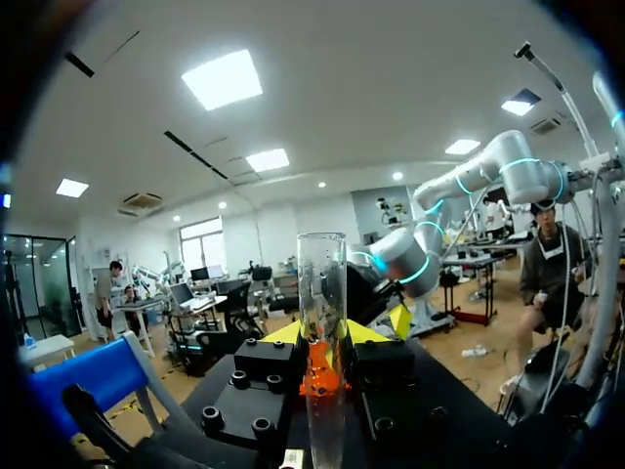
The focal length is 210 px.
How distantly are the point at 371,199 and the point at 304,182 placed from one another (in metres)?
2.19

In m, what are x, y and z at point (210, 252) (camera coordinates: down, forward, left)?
(0.220, 5.191, 3.132)

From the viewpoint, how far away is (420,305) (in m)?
2.27

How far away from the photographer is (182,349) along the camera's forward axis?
69.87 inches

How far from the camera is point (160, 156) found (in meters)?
1.91

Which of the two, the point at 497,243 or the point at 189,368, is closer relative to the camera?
the point at 189,368

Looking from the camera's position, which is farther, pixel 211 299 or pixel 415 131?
pixel 415 131

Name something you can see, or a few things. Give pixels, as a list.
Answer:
- tube (322, 322)

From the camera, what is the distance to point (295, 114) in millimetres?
2048

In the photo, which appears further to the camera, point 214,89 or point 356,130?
point 356,130

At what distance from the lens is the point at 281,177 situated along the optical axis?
3795mm

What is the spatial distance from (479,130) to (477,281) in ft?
9.39

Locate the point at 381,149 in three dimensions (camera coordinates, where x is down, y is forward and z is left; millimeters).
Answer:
(-1697, 3307, -1036)

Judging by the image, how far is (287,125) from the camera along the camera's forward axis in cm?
224.3

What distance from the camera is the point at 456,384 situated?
316mm

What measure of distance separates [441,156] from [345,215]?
289.8 centimetres

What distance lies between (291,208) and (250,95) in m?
3.90

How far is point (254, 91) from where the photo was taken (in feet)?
4.66
